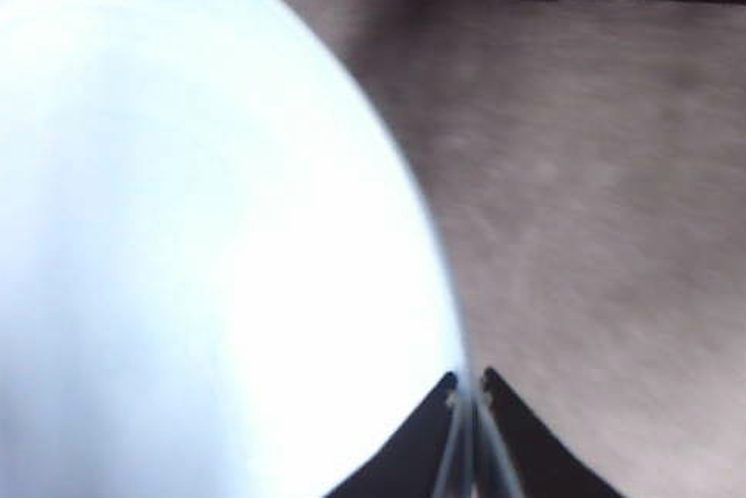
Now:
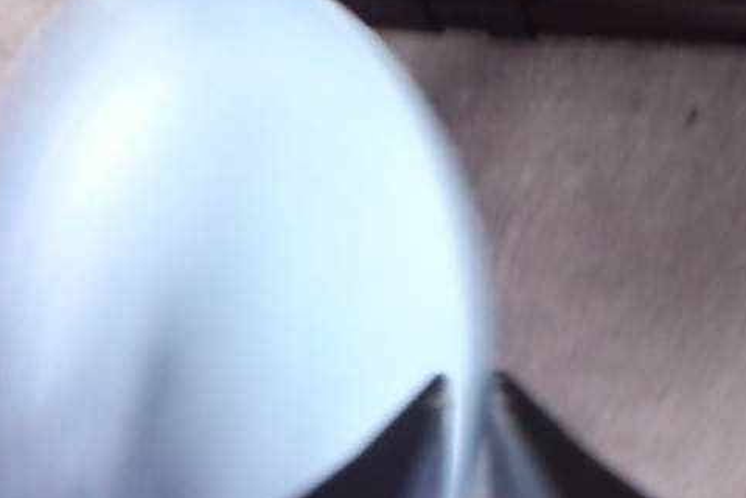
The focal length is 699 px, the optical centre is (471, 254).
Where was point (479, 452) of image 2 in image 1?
moved
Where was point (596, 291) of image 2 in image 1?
[640, 306]
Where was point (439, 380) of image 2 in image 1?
on the gripper
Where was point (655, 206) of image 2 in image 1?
[715, 201]
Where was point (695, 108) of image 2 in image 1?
out of view
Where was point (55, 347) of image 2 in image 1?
out of view
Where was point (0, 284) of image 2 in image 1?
out of view
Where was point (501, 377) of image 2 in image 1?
on the gripper
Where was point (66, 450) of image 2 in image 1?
out of view
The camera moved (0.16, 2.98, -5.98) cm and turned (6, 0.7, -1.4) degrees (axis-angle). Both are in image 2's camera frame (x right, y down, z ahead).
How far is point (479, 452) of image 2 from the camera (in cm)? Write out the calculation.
Same point in image 1: it moved, so can't triangulate
Depth ≈ 14.3 cm
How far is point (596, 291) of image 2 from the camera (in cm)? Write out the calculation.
Same point in image 1: (640, 306)
Lens distortion: small
With the camera's turn undone = (640, 306) rotated by (-6, -0.7, 1.4) degrees = (631, 384)
Shift in y = 384 - 291 = 93 px
Pixels from centre = 384 - 254 = 130 px
Depth = (focal length · move down - pixels from centre · move ahead) / shift = (699 · 2.98 - 130 · (-5.98)) / 93 = (2083.02 - (-777.4)) / 93 = 2860.42 / 93 = 30.8 cm
